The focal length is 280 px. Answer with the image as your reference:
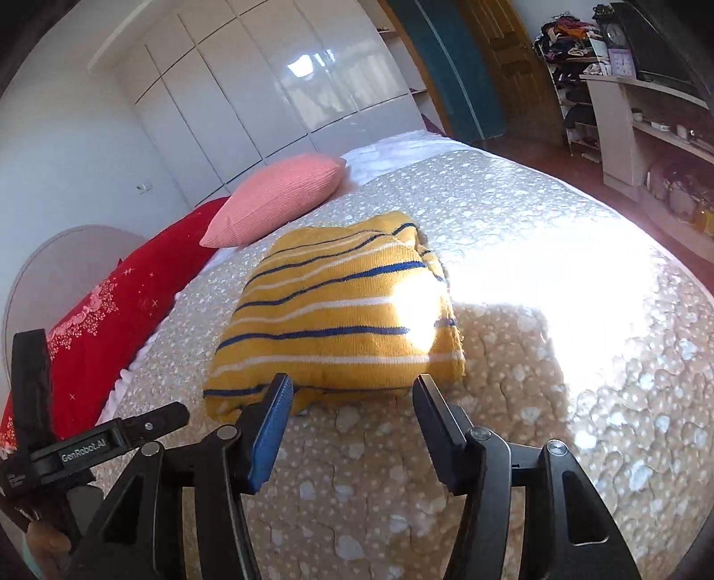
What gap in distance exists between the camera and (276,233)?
64.1 centimetres

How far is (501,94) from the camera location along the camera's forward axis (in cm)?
194.5

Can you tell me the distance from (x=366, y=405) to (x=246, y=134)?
2.33 m

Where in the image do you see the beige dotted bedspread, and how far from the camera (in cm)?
(536, 402), 12.8 cm

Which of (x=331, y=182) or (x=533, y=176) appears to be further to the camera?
(x=331, y=182)

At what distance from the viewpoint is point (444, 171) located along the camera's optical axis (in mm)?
464

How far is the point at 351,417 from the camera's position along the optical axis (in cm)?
18.4

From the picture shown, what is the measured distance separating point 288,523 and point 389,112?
7.466 ft

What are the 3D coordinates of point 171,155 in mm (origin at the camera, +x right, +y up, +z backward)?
(-1637, 1375, -1789)

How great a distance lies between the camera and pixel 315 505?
0.14 meters

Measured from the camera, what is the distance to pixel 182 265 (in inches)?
29.53

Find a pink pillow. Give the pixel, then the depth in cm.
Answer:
[277,196], 60.4 cm

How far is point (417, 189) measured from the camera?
0.45 m

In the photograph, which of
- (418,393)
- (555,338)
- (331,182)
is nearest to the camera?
(418,393)

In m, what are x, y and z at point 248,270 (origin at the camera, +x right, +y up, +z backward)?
(-0.223, 0.079, -0.558)

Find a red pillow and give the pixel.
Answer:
(103, 304)

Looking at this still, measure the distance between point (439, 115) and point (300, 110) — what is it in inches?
56.67

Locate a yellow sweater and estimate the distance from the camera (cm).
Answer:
(339, 312), 17.8 cm

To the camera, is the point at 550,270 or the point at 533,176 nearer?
the point at 550,270

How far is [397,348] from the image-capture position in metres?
0.16

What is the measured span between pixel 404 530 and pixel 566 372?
0.439 ft
